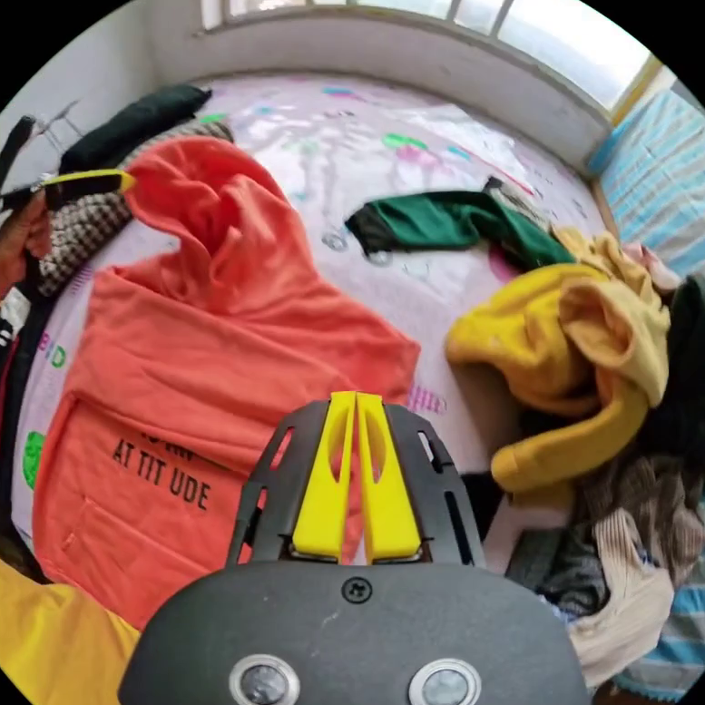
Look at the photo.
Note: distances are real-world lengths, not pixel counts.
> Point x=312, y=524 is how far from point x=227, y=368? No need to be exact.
11 inches.
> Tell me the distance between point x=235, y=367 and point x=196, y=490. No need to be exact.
6 inches.
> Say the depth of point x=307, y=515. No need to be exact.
2 inches.
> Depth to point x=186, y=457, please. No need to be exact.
10 inches.
